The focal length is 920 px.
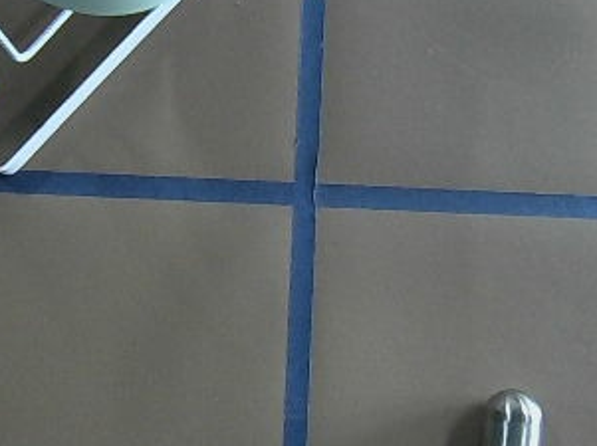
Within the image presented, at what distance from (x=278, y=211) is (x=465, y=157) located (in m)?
0.08

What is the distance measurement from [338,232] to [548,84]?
108 millimetres

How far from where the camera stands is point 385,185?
1.261 ft

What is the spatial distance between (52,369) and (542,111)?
0.752ft

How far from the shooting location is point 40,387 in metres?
0.37

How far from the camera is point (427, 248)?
0.38 m

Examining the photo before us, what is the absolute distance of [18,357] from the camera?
37.3 centimetres

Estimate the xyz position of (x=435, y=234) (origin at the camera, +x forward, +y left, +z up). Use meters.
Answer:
(0.384, -0.057, -0.005)

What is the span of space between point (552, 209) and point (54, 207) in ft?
0.68

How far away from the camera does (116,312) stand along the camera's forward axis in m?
0.38

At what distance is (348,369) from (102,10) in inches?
6.87

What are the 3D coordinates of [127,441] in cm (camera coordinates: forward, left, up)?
(37.3, 7.0, -8.9)

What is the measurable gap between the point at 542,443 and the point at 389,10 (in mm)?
191

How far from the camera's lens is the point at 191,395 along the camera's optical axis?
375 millimetres

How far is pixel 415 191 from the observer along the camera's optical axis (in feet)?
1.26

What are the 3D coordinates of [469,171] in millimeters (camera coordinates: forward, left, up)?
(386, -71, 21)

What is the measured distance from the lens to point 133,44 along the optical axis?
38.2 centimetres

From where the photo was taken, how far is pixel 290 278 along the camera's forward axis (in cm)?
38.0
